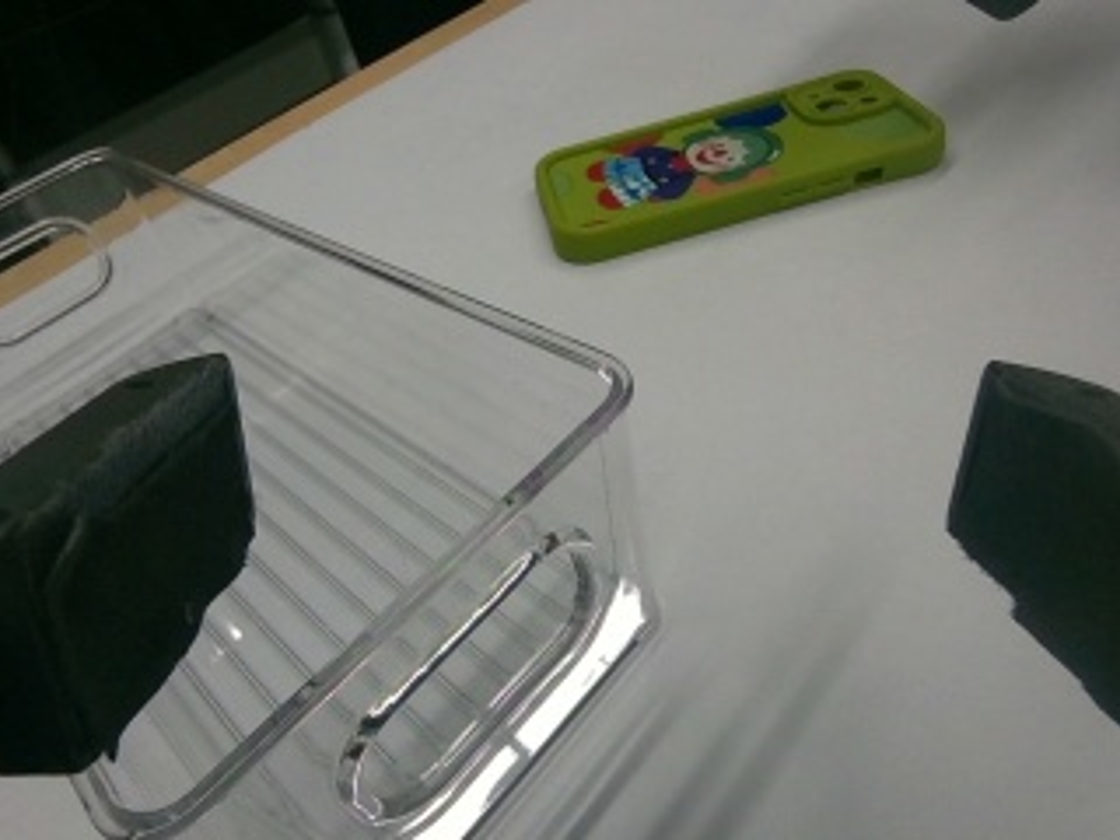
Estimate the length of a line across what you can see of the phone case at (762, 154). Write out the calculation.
Real span ~ 15.1 cm
Edges: (547, 213), (928, 109)
Span in pixels = sqrt((928 - 547)**2 + (213 - 109)**2) = 395 px
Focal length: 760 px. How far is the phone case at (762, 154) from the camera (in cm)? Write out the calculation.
Distance from the camera = focal length * real span / span in pixels = 760 * 15.1 / 395 = 29.1 cm
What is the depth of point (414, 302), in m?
0.169
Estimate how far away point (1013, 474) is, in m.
0.082
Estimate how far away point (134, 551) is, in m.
0.071
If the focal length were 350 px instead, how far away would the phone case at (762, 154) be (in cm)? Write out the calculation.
Distance from the camera = focal length * real span / span in pixels = 350 * 15.1 / 395 = 13.4 cm
